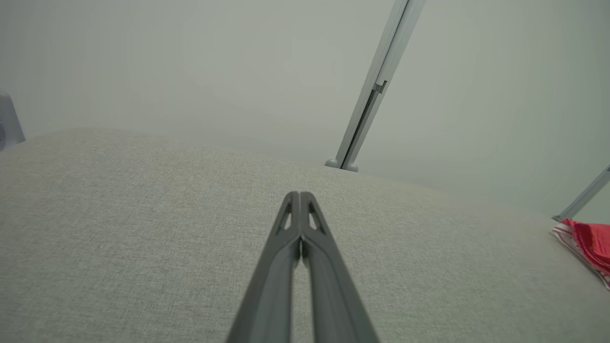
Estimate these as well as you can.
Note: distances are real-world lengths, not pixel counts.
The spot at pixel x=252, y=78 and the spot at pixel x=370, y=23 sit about 32.3 centimetres from each other.
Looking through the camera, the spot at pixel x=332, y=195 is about 32.3 centimetres away.
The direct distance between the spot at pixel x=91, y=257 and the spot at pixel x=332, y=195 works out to 25.5 centimetres.
